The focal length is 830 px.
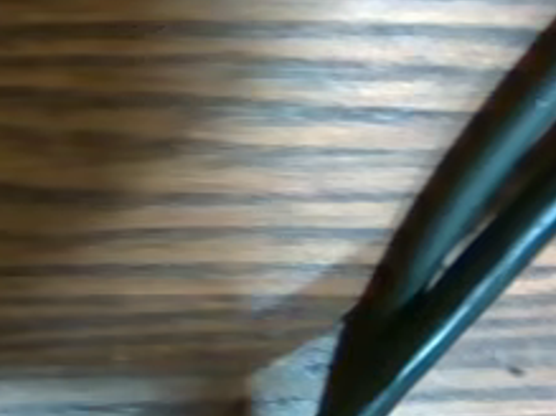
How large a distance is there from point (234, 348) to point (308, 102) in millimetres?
26

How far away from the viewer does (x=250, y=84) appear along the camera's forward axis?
0.243 ft

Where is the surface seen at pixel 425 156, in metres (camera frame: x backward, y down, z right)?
(-0.080, -0.005, 0.013)

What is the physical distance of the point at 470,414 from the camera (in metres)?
0.10

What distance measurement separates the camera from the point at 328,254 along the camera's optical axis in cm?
8.3

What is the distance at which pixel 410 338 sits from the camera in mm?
86

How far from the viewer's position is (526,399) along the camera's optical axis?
9.6 centimetres

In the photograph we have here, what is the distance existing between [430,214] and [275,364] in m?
0.02

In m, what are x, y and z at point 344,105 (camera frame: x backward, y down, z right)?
(-0.077, -0.009, 0.005)

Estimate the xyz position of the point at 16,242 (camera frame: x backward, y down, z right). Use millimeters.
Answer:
(-75, 3, -25)

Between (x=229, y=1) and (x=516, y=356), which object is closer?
(x=229, y=1)

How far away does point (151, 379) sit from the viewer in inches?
3.34

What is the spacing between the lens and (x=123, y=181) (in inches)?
2.95

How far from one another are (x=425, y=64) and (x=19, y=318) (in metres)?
0.04

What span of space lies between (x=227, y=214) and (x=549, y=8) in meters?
0.03

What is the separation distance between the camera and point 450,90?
7.8cm

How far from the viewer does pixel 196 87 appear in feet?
0.24

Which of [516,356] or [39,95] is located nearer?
[39,95]
